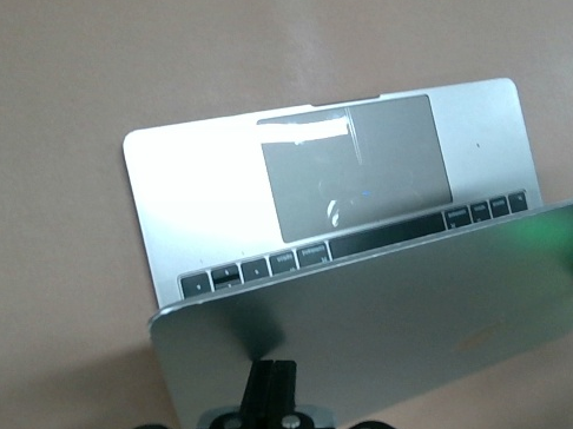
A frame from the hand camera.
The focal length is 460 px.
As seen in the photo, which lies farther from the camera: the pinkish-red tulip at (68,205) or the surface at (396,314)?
not in the image
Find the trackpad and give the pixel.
(354,163)
